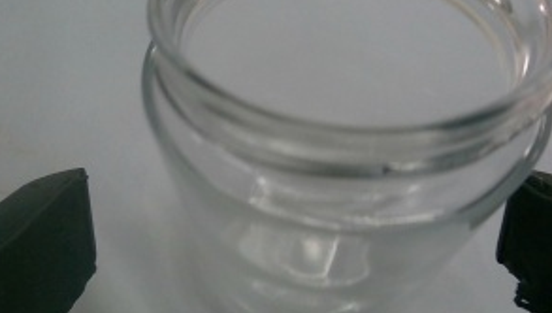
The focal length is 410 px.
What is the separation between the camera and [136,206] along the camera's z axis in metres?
0.17

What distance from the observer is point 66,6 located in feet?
0.83

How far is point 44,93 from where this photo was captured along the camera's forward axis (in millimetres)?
208

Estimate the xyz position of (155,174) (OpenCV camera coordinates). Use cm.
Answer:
(-5.3, 0.8, 17.8)

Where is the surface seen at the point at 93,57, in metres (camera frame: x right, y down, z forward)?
(-0.102, -0.055, 0.224)

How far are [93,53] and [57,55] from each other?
2.1cm

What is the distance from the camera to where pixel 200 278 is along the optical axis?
0.15 metres

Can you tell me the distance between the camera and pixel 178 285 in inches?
5.86

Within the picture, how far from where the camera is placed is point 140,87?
210 mm

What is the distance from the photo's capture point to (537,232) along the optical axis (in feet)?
0.26

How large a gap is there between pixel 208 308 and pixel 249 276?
0.02 meters

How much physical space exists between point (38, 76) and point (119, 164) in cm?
8.3

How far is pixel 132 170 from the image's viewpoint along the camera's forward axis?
0.589 ft

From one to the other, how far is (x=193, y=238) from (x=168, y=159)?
41mm

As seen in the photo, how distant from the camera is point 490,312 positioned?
14.5 cm

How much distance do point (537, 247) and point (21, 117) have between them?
0.22 metres

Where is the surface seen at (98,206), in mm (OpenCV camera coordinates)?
(-74, 21, 168)

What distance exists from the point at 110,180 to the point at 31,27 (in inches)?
5.22
